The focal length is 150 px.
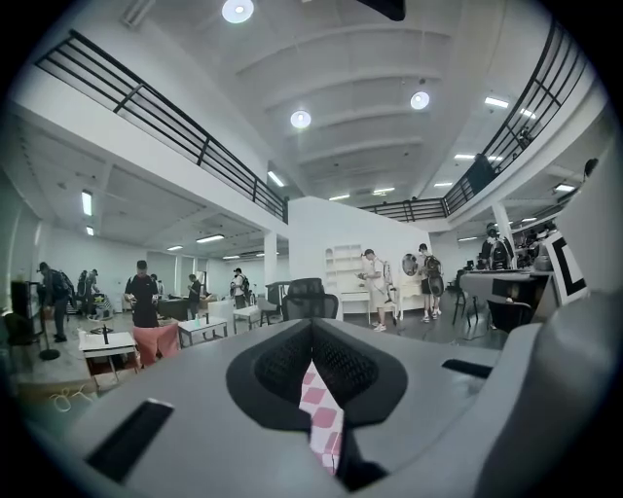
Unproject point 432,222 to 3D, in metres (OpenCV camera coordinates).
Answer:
(4.857, -0.939, 4.833)

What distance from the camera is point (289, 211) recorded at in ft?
16.04

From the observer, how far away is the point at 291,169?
5.80m

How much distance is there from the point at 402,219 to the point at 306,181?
199.20 inches

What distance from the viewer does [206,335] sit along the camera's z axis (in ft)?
7.12

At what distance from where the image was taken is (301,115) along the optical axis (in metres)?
3.17

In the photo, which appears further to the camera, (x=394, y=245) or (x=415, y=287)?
(x=394, y=245)

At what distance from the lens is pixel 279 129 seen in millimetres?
4714

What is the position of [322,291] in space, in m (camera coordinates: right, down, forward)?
(0.106, 0.379, 1.196)

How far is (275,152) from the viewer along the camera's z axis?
14.989 ft

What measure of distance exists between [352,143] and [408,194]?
590.9 cm

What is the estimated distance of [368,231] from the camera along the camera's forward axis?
4.02m

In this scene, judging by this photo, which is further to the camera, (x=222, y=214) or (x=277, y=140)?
(x=277, y=140)

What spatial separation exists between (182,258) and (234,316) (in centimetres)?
536.6

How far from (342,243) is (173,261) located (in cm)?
734.1

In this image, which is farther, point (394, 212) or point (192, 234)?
point (394, 212)

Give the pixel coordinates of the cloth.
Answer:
(325,420)

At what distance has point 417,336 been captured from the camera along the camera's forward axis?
2070 millimetres
